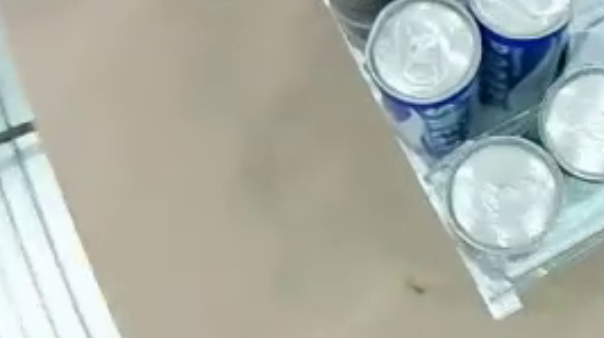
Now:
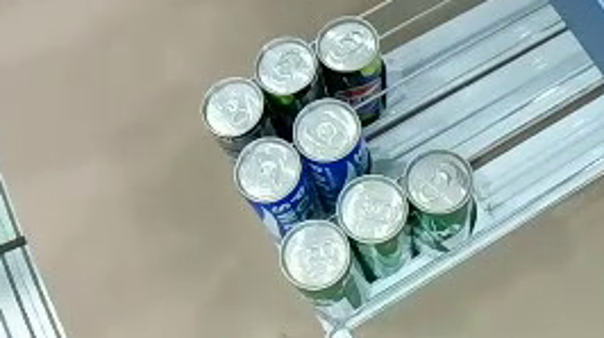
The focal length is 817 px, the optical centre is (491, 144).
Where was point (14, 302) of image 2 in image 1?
[29, 203]
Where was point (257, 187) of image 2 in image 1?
[405, 75]
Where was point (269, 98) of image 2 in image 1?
out of view
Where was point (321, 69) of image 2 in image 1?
out of view
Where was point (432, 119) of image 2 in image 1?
out of view
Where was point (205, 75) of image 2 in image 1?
out of view
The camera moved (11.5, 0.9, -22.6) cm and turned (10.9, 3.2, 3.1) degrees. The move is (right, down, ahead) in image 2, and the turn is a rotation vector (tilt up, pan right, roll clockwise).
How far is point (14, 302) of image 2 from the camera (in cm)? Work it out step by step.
In image 1: (29, 203)
Lens distortion: too large to triangulate
Estimated depth: about 80.8 cm
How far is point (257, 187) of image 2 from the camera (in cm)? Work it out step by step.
In image 1: (405, 75)
Lens distortion: too large to triangulate
Estimated depth: about 58.6 cm
